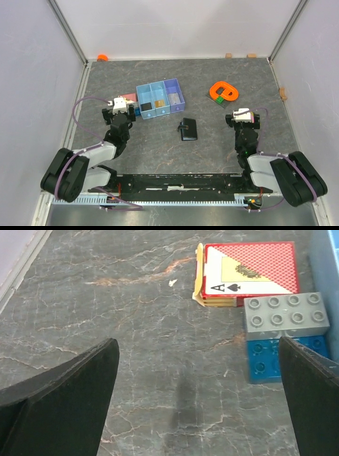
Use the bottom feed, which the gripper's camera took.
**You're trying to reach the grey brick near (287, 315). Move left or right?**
right

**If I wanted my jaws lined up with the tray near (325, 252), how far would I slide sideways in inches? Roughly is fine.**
4 to the right

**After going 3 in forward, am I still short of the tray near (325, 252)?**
Yes

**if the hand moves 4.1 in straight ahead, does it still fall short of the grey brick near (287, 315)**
No

